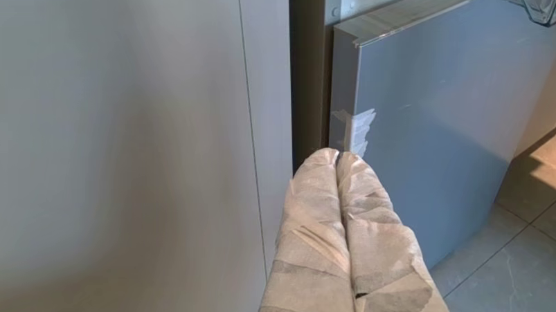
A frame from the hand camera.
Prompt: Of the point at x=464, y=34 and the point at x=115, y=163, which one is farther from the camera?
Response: Depth comparison of the point at x=115, y=163 and the point at x=464, y=34: the farther is the point at x=464, y=34.

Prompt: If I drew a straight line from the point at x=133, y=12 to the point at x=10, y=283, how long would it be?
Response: The point at x=133, y=12 and the point at x=10, y=283 are 31.7 centimeters apart.

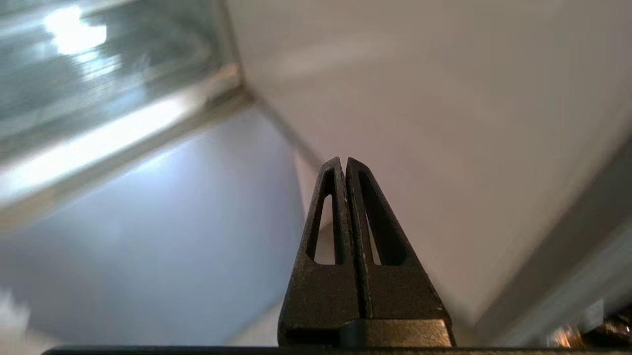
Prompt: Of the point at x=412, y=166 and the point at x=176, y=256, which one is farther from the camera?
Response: Depth comparison of the point at x=176, y=256 and the point at x=412, y=166: the farther is the point at x=176, y=256.

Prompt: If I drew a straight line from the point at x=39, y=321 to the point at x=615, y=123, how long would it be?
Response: The point at x=39, y=321 and the point at x=615, y=123 are 81.7 centimeters apart.

